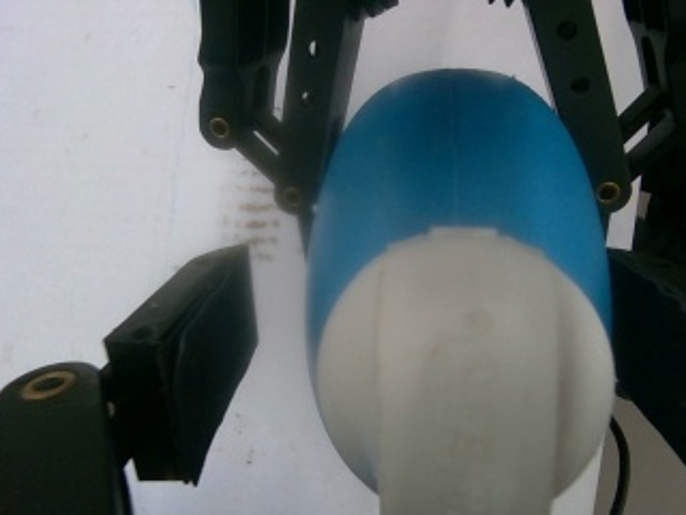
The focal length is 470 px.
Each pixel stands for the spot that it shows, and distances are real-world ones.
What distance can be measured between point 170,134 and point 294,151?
0.273m

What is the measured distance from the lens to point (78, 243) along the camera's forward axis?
0.342 metres

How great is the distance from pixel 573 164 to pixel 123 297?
32.7 cm

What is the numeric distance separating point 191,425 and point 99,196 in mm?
297

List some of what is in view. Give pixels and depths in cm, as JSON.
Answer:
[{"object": "white cap", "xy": [466, 363], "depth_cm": 4.5}]

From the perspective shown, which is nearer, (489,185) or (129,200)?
(489,185)

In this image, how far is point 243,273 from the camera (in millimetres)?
117

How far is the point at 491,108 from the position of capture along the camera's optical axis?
78mm

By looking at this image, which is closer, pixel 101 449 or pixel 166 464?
pixel 101 449

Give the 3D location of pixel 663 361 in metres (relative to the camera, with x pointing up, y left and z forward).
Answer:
(-0.020, -0.061, 0.084)

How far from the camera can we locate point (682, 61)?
0.211 ft

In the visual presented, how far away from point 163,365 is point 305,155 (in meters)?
0.045

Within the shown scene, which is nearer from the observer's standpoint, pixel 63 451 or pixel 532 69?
pixel 63 451

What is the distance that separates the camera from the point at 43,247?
1.141 ft

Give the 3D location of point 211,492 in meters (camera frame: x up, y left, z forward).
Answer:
(-0.159, 0.089, 0.321)

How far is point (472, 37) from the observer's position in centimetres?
29.3

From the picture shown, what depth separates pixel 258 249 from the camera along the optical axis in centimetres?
31.7

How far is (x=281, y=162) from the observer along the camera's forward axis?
9.1 centimetres
